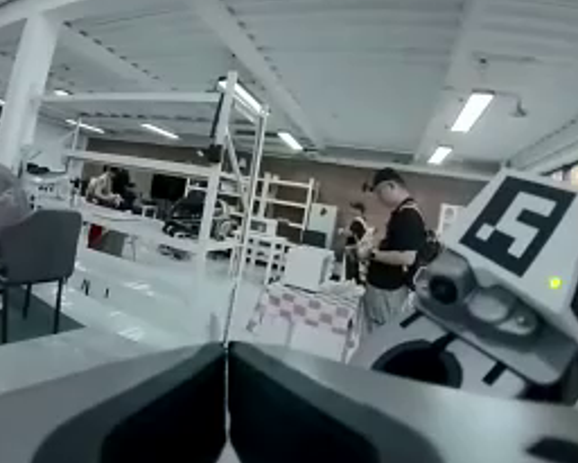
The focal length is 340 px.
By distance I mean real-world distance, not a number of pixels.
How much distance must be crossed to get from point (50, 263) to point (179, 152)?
4.682 meters

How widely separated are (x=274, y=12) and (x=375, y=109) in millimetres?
2324

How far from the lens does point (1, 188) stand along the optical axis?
1.370 metres

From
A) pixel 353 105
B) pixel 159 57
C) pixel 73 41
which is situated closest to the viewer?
pixel 73 41

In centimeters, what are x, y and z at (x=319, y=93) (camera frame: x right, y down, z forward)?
(43.2, -176.1, 418.2)

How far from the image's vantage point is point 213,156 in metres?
1.750

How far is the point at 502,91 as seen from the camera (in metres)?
3.215

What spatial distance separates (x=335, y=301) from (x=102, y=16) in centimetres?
339.4

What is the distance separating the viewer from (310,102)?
4.495 metres

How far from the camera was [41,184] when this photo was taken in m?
2.332

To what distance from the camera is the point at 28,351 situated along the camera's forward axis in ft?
1.330

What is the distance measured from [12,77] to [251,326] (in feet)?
9.512

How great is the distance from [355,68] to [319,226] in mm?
2945

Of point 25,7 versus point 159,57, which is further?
point 159,57

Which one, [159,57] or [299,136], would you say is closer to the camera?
[159,57]

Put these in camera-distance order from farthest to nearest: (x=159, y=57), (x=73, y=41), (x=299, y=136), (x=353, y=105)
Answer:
(x=299, y=136) → (x=353, y=105) → (x=159, y=57) → (x=73, y=41)

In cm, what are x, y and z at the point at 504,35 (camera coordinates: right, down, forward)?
(177.7, -146.6, 227.1)

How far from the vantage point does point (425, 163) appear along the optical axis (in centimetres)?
576.4

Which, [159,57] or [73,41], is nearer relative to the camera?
[73,41]

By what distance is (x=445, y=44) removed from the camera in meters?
2.615

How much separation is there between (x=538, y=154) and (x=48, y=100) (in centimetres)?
602.6

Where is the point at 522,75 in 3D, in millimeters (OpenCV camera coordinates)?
(2310, -1392, 2833)

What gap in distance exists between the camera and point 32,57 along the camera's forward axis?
84.70 inches
